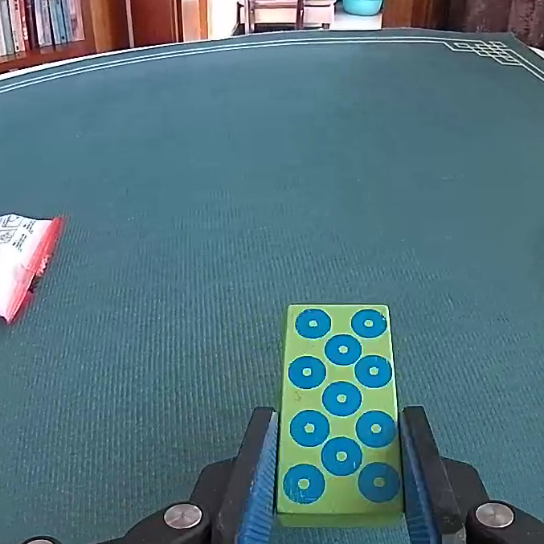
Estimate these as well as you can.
Question: Is the green dotted block near column 337, row 436 narrow enough to go between the gripper's fingers at their full opening of 1.2 cm?
1: Yes 2: No
Answer: 2

Question: The green dotted block near column 337, row 436 is the goal: which vertical direction on screen gets the teal cloth near column 230, row 182 there?
1: up 2: down
Answer: 2

Question: To reach the green dotted block near column 337, row 436, which is stationary, would the teal cloth near column 230, row 182 move closer to the camera or farther from the camera?
1: farther 2: closer
Answer: 2

